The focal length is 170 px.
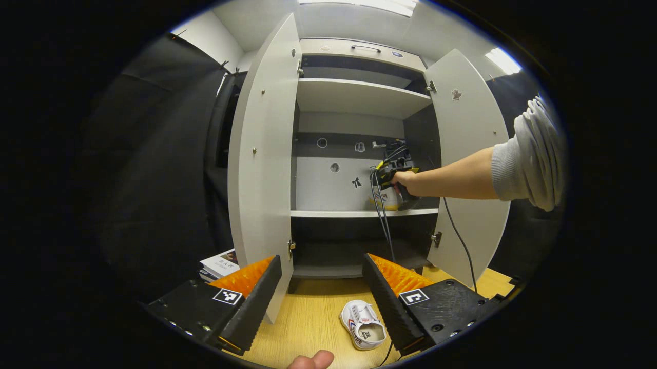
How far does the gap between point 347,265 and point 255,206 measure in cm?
42.2

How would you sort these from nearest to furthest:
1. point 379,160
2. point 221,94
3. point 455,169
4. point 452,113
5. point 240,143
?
point 240,143
point 455,169
point 452,113
point 379,160
point 221,94

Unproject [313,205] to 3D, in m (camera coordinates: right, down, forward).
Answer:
(-0.063, 0.099, 0.735)

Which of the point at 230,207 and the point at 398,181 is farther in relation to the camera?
the point at 398,181

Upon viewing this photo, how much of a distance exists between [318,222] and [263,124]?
59.1 cm

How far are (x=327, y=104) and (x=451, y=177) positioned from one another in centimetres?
60.2

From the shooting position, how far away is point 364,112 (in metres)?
0.69

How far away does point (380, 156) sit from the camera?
0.72m

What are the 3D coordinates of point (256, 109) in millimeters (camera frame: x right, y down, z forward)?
(-99, -122, 191)

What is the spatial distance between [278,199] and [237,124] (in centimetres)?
21.7

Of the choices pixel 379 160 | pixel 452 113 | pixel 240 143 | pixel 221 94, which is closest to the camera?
pixel 240 143

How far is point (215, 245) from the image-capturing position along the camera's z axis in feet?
2.82

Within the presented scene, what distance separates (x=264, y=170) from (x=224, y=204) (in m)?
0.86

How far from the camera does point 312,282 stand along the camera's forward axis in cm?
54.2

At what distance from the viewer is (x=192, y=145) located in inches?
27.89

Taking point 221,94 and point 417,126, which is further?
point 221,94

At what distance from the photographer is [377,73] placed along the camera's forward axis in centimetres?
56.8

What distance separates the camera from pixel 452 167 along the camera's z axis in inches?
9.27

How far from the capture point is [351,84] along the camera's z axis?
47.1 cm

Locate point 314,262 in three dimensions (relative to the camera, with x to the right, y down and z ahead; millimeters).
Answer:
(-43, 299, 510)

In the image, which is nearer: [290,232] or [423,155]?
[290,232]

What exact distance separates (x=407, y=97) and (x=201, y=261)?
3.385ft

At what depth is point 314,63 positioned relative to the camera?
52.2 cm
